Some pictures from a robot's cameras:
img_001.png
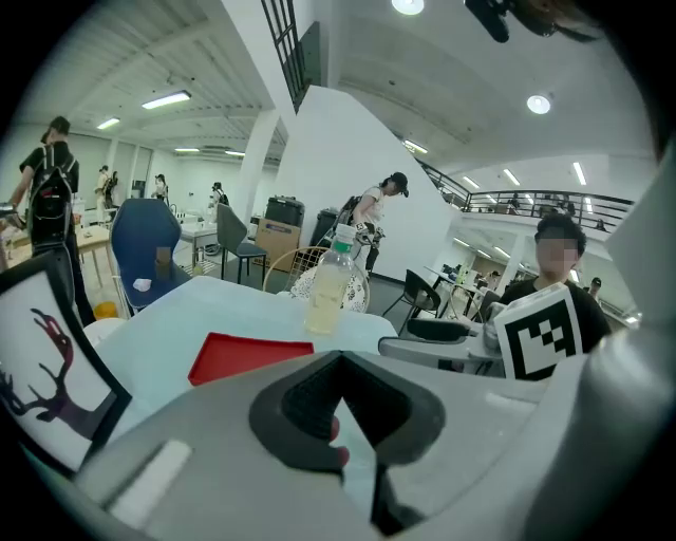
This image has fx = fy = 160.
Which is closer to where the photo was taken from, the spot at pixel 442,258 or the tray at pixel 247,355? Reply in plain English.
Between the tray at pixel 247,355 and the spot at pixel 442,258, the nearer to the camera turns out to be the tray at pixel 247,355.
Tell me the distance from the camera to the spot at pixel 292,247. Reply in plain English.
The spot at pixel 292,247 appears at a camera distance of 2.22 m.
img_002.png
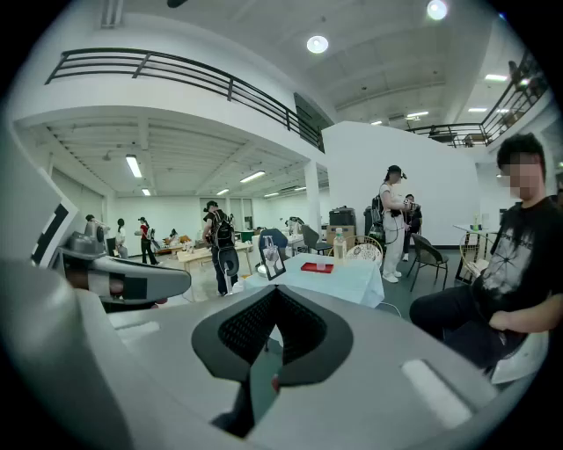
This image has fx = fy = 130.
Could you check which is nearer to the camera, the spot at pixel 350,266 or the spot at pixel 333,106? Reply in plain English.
Of the two, the spot at pixel 350,266 and the spot at pixel 333,106, the one nearest the camera is the spot at pixel 350,266.
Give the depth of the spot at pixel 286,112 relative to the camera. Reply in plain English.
The z-distance from the camera to the spot at pixel 286,112 is 2.64 m.
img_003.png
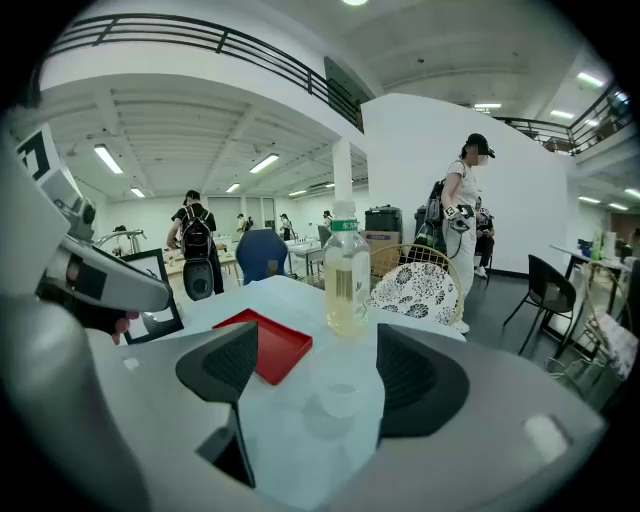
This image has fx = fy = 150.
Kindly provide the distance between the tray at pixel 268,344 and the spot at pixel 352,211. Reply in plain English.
The Euclidean distance from the tray at pixel 268,344 to the spot at pixel 352,211 measures 0.28 m.
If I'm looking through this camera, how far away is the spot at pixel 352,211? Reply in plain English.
The depth of the spot at pixel 352,211 is 0.24 m.
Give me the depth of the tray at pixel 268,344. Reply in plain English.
The estimated depth of the tray at pixel 268,344 from the camera is 0.25 m.
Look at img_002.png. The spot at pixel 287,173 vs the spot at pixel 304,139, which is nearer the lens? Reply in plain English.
The spot at pixel 287,173 and the spot at pixel 304,139 differ in depth, and the closer of them is the spot at pixel 304,139.
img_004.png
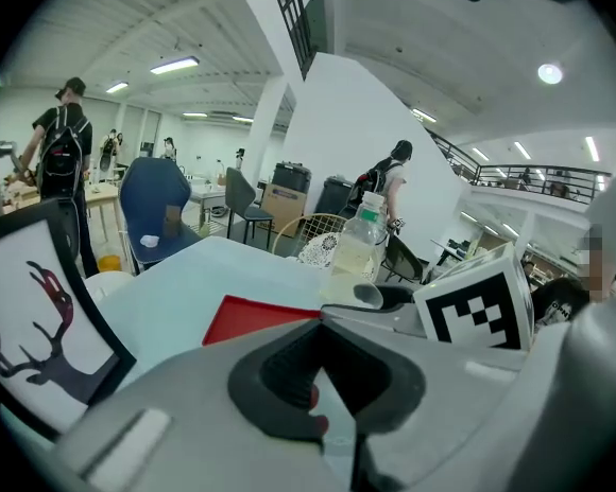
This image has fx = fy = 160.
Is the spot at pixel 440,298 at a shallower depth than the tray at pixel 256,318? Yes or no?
Yes.
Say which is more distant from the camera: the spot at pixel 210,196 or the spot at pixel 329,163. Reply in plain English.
Looking at the spot at pixel 210,196 and the spot at pixel 329,163, the one further back is the spot at pixel 329,163.
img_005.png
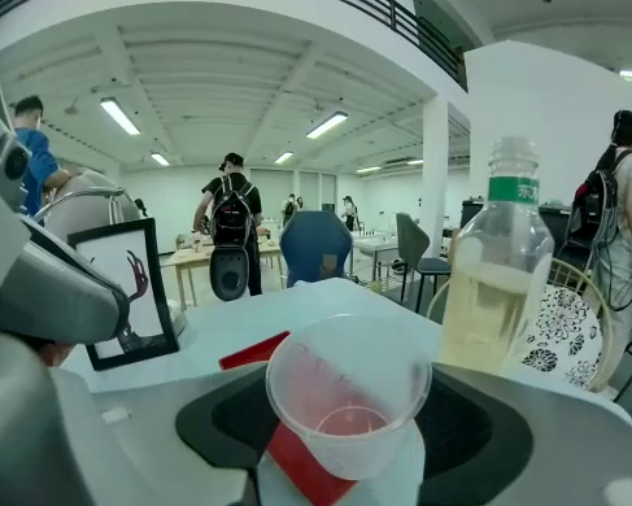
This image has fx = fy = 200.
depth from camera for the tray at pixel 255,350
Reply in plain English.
The camera depth at the tray at pixel 255,350 is 0.24 m.
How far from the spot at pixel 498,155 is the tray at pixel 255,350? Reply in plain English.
Taking depth into account, the tray at pixel 255,350 and the spot at pixel 498,155 are 0.33 m apart.
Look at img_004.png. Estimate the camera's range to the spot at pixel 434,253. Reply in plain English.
The estimated depth of the spot at pixel 434,253 from the camera is 3.09 m.
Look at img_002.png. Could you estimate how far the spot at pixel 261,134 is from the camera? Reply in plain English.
Measured from the camera, the spot at pixel 261,134 is 1.98 m away.
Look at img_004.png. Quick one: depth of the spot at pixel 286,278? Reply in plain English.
Measured from the camera, the spot at pixel 286,278 is 0.38 m away.
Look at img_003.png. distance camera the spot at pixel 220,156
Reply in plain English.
The spot at pixel 220,156 lies at roughly 2.49 m from the camera.
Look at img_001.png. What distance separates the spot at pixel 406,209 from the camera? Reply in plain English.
Looking through the camera, the spot at pixel 406,209 is about 3.03 m away.
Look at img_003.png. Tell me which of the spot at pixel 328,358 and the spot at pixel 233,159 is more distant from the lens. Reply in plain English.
Measured from the camera, the farther of the spot at pixel 328,358 and the spot at pixel 233,159 is the spot at pixel 233,159.
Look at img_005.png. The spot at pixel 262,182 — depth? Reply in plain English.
The camera sees the spot at pixel 262,182 at a depth of 5.64 m.
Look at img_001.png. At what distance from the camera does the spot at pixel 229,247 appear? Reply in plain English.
The spot at pixel 229,247 sits 1.24 m from the camera.
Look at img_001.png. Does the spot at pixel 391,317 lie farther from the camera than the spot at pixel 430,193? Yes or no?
No.
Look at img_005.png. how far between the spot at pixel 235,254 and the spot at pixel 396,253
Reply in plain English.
Between the spot at pixel 235,254 and the spot at pixel 396,253, the distance is 1.48 m.
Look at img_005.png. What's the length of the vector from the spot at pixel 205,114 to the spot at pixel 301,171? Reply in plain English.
distance from the spot at pixel 205,114 to the spot at pixel 301,171 is roughly 2.91 m
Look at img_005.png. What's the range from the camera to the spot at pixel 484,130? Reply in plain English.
The camera depth at the spot at pixel 484,130 is 1.87 m.
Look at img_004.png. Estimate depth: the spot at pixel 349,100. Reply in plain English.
The image puts the spot at pixel 349,100 at a depth of 2.24 m.
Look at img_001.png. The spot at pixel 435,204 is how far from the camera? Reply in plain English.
Looking through the camera, the spot at pixel 435,204 is about 3.07 m away.
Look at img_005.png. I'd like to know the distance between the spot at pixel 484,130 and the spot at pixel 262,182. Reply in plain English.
The direct distance between the spot at pixel 484,130 and the spot at pixel 262,182 works out to 5.34 m.
